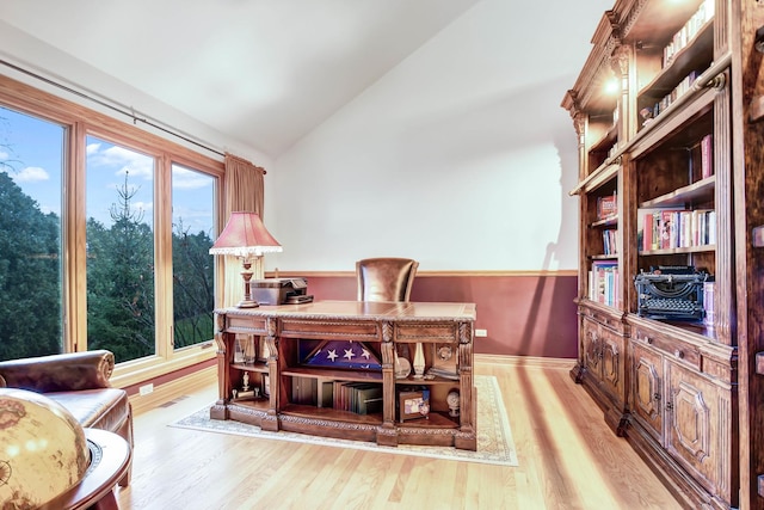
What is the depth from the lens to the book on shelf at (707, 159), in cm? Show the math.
Edges: (706, 135), (707, 177)
Real span parallel to the image plane ≈ 19.2 cm
Apparent span = √((707 − 706)² + (177 − 135)²) = 42 px
Focal length ≈ 370 px
Distance from the camera = focal length × real span / apparent span = 370 × 19.2 / 42 = 169.1 cm
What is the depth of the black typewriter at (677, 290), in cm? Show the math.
Edges: (635, 278), (711, 278)
Real span parallel to the image plane ≈ 39.3 cm
Apparent span = 711 − 635 = 76 px
Distance from the camera = focal length × real span / apparent span = 370 × 39.3 / 76 = 191.3 cm
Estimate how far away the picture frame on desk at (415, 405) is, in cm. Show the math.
Edges: (413, 389), (413, 419)
Real span parallel to the image plane ≈ 17.9 cm
Apparent span = 419 − 389 = 30 px
Distance from the camera = focal length × real span / apparent span = 370 × 17.9 / 30 = 220.8 cm
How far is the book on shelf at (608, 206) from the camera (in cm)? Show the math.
Edges: (606, 195), (606, 219)
Real span parallel to the image plane ≈ 18.6 cm
Apparent span = 219 − 195 = 24 px
Distance from the camera = focal length × real span / apparent span = 370 × 18.6 / 24 = 286.8 cm
